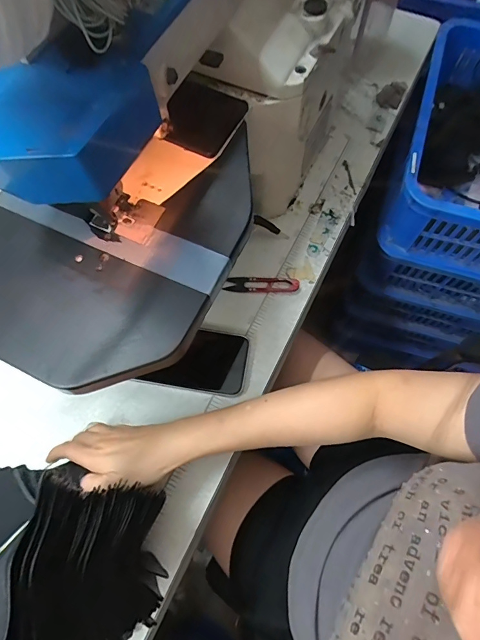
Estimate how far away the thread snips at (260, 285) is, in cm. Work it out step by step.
Endpoints: (224, 284), (299, 286)
Physical size ≈ 10.3 cm
Apparent size = √((299 - 224)² + (286 - 284)²) = 75 px
Focal length ≈ 380 px
Distance = focal length × physical size / apparent size = 380 × 10.3 / 75 = 52.2 cm
